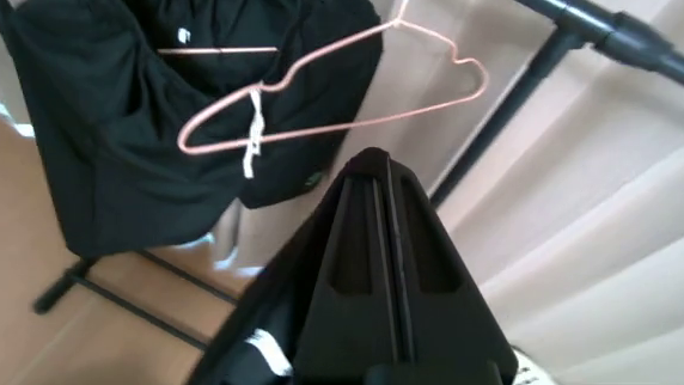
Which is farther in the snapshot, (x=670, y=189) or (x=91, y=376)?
(x=91, y=376)

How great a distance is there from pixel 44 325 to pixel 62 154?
0.85 meters

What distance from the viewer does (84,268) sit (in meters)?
1.20

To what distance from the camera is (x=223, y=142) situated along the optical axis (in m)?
0.56

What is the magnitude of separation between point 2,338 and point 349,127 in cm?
109.8

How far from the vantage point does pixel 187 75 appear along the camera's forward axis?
0.49 metres

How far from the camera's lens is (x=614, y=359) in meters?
0.91

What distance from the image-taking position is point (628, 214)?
64.3 centimetres

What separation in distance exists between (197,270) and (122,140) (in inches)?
36.71

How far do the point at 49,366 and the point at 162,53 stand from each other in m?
1.02

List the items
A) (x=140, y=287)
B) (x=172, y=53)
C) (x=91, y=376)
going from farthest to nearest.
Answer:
(x=140, y=287)
(x=91, y=376)
(x=172, y=53)

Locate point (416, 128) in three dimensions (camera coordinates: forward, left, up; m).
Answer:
(0.745, -0.145, 0.124)

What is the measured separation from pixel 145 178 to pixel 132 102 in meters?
0.21

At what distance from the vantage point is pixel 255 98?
0.51 meters

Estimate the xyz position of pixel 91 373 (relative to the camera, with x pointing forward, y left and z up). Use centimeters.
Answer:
(105.9, 67.8, -49.1)

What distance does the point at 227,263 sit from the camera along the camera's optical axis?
1345mm

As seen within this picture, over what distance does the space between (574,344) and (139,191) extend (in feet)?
3.40

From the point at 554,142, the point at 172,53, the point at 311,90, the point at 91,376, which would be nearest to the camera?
the point at 172,53

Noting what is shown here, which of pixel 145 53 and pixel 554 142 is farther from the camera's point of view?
pixel 554 142

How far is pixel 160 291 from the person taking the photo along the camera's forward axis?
48.78 inches

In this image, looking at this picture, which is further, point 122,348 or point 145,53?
point 122,348

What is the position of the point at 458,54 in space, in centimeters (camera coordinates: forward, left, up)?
(60.2, -18.3, 21.7)

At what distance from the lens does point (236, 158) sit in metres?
0.60
